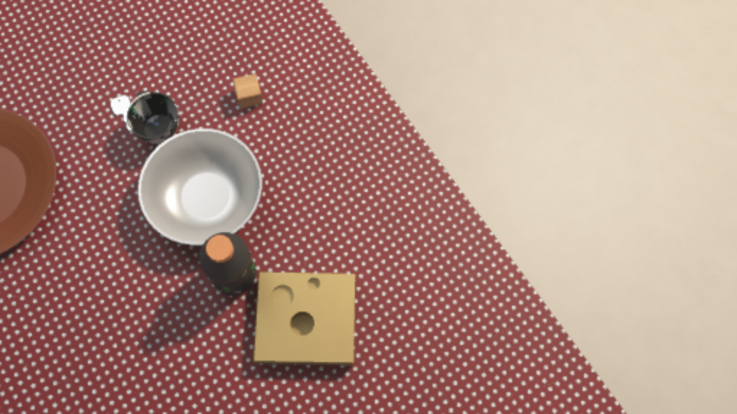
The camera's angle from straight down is 18°.
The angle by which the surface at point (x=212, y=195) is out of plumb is 90°.
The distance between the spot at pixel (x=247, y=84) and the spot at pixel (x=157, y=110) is 13 cm.
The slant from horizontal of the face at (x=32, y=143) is 21°.
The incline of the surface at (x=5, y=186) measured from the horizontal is 0°.
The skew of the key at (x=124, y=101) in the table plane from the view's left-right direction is 65°.
